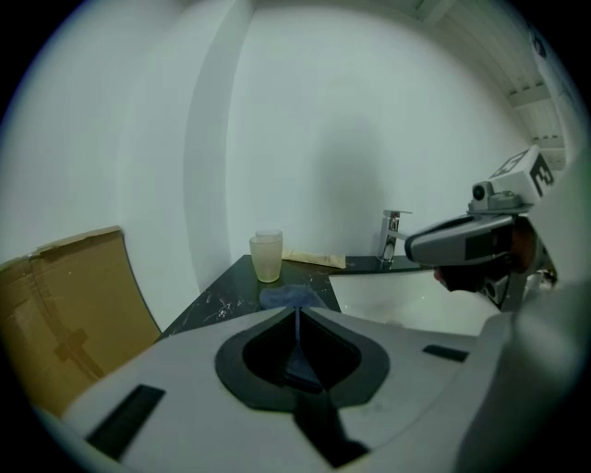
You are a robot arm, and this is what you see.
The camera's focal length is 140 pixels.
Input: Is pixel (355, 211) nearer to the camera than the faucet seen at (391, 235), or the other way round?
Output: faucet seen at (391, 235)
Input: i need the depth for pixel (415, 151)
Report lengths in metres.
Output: 0.412
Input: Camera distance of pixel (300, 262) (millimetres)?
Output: 422
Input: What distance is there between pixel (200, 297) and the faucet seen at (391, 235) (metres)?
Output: 0.526
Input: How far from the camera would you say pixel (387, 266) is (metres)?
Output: 0.389
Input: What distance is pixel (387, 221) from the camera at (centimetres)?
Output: 39.3
